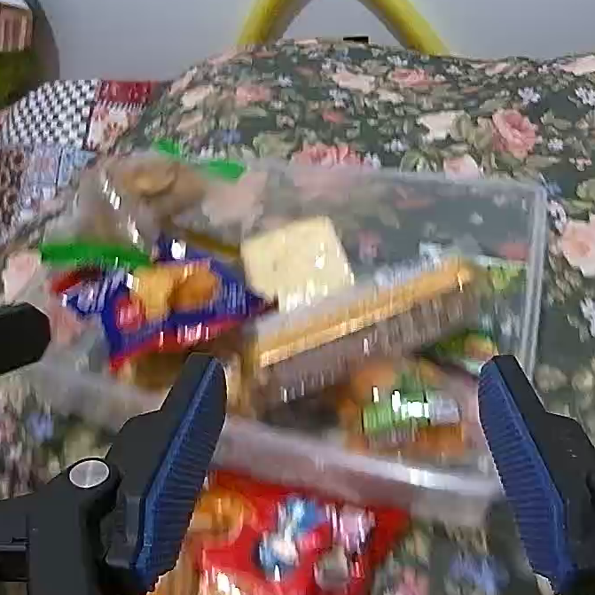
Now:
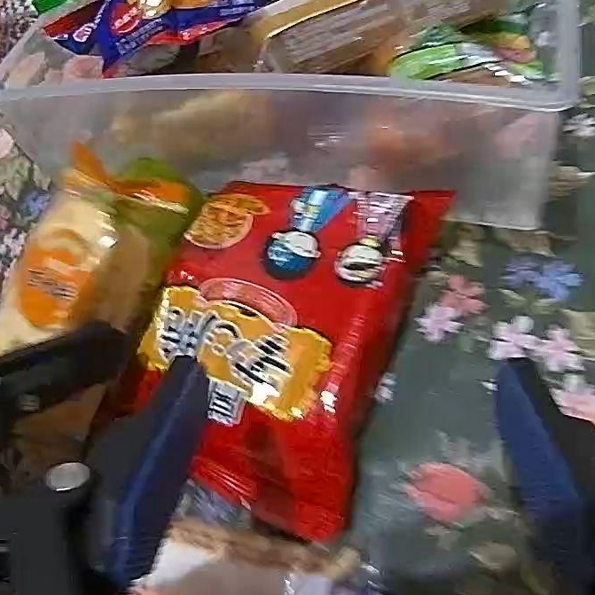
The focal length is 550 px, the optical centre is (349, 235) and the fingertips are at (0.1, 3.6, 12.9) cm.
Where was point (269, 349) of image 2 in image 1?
out of view
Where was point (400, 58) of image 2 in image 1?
[373, 401]
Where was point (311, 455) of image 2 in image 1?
out of view
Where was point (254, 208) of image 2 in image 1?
[244, 510]
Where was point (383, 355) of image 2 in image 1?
out of view
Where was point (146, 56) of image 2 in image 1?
[148, 353]
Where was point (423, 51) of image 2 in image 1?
[394, 395]
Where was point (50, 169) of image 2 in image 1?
[53, 404]
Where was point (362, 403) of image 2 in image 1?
out of view
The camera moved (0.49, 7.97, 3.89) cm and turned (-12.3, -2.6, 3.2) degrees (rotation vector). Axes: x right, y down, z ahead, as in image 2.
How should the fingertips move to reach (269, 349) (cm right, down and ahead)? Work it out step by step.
Same point in image 1: out of view, so can't triangulate
Depth ≈ 15.6 cm
Right of the camera = (x - centre x) * depth / focal length = (269 - 349) * 15.6 / 550 = -2.3 cm
Down from the camera = (y - centre y) * depth / focal length = (349 - 235) * 15.6 / 550 = 3.2 cm
Offset = (right, down, depth) - fingertips = (-2.3, 3.2, 15.6) - (0.1, 3.6, 12.9) = (-2.4, -0.4, 2.7) cm
Is that point where the fingertips would close? no
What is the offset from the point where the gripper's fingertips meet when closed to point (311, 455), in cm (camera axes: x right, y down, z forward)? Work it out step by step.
Same point in image 1: out of view, so can't triangulate
Depth ≈ 14.1 cm
Right of the camera ≈ -1.0 cm
Down from the camera ≈ 6.0 cm
Offset = (right, down, depth) - fingertips = (-1.0, 6.0, 14.1) - (0.1, 3.6, 12.9) = (-1.1, 2.4, 1.2) cm
Is that point where the fingertips would close? no
